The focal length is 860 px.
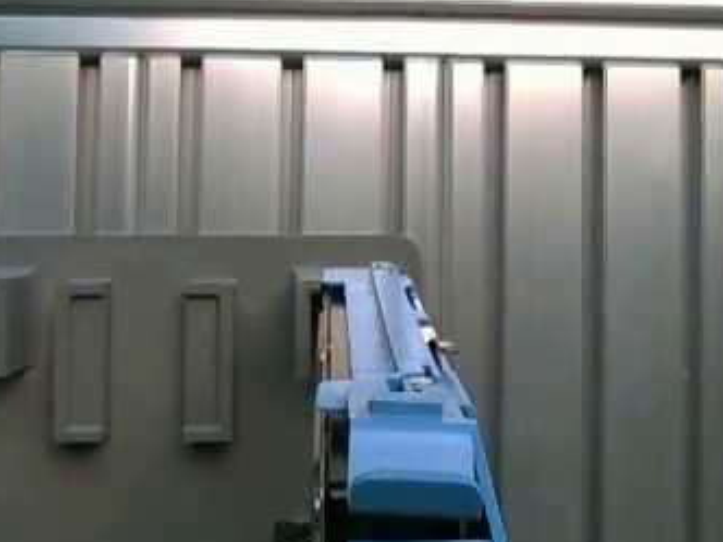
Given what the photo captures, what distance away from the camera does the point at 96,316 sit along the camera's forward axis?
32.0cm

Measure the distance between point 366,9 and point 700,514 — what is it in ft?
0.785

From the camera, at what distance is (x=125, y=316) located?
325 mm

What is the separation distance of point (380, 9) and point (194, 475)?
194mm

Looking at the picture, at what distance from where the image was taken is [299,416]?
0.331 metres

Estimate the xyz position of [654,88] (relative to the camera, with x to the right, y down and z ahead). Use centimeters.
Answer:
(11.7, -7.3, 34.1)

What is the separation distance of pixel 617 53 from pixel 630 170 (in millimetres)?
47

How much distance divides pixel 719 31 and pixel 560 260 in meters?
0.112

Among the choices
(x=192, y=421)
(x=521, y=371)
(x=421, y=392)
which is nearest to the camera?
(x=421, y=392)

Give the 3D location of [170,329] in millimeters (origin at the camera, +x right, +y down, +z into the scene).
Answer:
(-72, 22, 326)

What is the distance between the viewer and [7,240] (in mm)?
322

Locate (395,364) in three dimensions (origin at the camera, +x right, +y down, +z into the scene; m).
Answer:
(0.006, 0.016, 0.150)

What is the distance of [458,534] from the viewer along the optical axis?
0.375 ft

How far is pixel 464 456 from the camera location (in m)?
0.114

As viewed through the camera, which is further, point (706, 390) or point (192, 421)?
point (706, 390)

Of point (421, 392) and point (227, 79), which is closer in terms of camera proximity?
point (421, 392)

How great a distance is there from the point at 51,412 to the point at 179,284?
0.068 m

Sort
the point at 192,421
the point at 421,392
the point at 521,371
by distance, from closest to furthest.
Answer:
the point at 421,392 → the point at 192,421 → the point at 521,371

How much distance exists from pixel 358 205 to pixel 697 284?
0.139 metres

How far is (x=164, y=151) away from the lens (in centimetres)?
33.1

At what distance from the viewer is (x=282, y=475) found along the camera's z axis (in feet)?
1.092

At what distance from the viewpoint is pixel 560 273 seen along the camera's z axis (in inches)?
13.52

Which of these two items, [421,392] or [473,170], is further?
[473,170]
